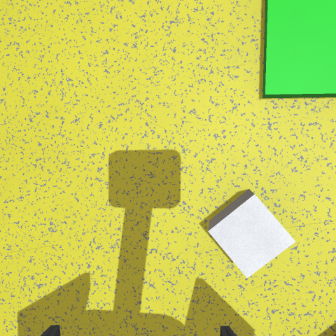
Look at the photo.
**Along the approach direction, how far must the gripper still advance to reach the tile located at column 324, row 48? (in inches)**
~2.5 in.

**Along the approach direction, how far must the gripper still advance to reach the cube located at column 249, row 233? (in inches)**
~1.3 in.

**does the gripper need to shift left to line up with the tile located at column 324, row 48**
No.

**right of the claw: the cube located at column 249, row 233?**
Yes.

